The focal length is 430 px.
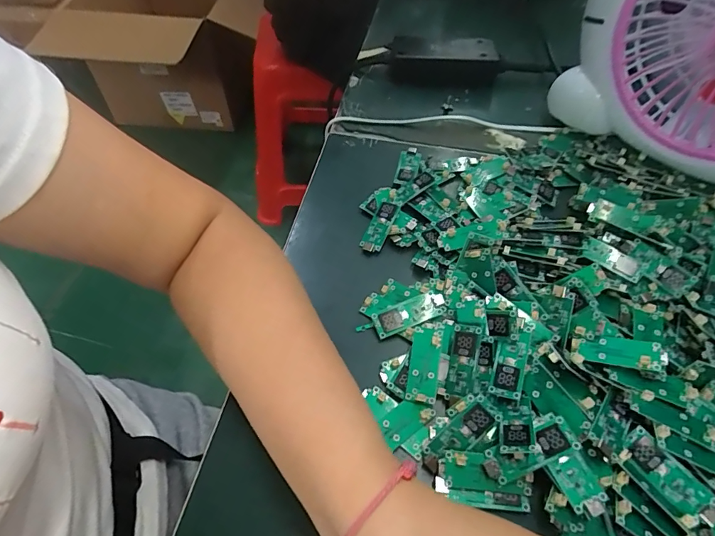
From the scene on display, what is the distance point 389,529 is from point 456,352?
135mm

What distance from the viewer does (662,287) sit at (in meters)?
0.304

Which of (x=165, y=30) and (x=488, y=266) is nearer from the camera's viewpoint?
(x=488, y=266)

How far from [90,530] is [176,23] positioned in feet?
4.278

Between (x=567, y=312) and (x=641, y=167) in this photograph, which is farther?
(x=641, y=167)

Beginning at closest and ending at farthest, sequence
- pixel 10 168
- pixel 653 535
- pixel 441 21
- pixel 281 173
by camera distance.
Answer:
1. pixel 10 168
2. pixel 653 535
3. pixel 441 21
4. pixel 281 173

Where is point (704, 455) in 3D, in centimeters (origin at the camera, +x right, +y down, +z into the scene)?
(18.9, 10.2, 23.2)

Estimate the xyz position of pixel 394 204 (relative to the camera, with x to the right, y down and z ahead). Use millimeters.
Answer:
(31, -53, 352)

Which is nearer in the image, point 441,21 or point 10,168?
point 10,168

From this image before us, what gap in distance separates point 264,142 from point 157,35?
0.450 meters

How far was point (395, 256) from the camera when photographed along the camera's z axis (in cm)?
34.1

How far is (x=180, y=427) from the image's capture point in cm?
39.7

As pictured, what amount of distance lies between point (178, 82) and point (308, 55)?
787 millimetres

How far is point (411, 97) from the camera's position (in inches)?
18.39

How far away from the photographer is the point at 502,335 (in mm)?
272

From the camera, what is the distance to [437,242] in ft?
1.069

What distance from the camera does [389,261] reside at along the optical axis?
0.338 m

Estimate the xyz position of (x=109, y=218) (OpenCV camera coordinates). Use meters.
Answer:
(-0.128, -0.026, 0.221)

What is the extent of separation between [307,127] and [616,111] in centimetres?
132.7

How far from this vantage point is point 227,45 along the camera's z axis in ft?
4.279

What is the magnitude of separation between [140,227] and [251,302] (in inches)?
2.81

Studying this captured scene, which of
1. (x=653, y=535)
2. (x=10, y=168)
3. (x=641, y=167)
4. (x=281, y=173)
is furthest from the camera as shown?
(x=281, y=173)

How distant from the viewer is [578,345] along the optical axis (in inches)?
10.66
